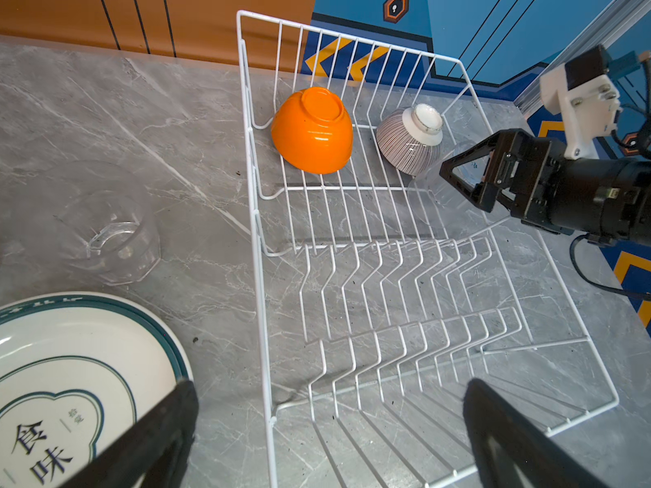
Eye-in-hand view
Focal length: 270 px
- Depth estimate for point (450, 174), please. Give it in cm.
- ~29.1 cm
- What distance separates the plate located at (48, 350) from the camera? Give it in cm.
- ~22.6 cm
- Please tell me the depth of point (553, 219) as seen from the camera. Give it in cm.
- ~23.8 cm
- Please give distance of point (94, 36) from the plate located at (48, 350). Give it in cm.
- ~40.3 cm
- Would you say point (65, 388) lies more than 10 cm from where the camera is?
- Yes
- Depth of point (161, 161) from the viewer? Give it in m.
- ~0.342 m
